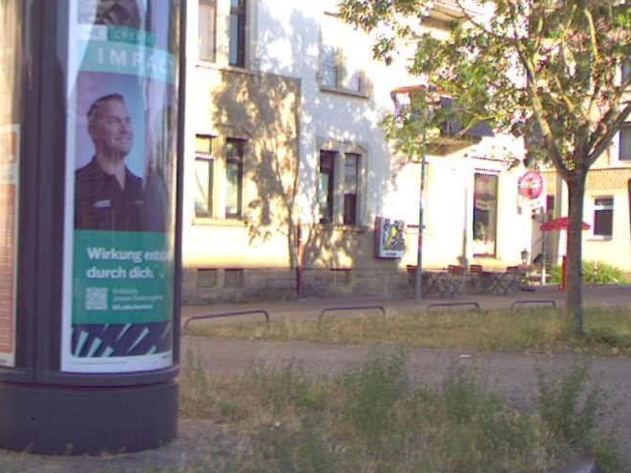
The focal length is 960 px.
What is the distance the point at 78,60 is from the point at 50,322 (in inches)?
70.5

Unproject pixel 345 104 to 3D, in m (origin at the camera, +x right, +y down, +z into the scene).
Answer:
(0.68, -3.23, 24.85)

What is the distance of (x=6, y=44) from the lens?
672 cm

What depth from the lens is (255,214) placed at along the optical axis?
2235 cm

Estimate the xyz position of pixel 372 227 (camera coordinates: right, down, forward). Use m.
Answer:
(1.42, -0.20, 25.67)

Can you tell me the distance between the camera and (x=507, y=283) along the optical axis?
30143 millimetres

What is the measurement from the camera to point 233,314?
60.2 ft

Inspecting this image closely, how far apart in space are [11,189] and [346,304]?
15.6 m

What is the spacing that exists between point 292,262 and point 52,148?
16.7 metres

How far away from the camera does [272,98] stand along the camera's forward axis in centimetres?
2273

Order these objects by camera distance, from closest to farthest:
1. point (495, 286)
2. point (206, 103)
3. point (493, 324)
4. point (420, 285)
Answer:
point (493, 324), point (206, 103), point (420, 285), point (495, 286)

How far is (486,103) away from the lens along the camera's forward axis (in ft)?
62.5

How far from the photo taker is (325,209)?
2497cm

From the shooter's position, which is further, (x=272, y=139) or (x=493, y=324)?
(x=272, y=139)

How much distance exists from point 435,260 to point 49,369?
2169 cm

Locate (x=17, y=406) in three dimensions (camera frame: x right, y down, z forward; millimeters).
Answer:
(-2111, 1162, 6592)

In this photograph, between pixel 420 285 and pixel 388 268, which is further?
pixel 388 268

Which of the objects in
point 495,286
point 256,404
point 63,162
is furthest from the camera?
point 495,286

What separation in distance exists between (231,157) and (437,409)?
47.7 feet

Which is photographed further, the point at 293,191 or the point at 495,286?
the point at 495,286

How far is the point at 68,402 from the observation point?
6.47 m

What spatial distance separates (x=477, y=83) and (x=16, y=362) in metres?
12.2

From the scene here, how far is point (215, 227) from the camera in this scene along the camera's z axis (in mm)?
21448
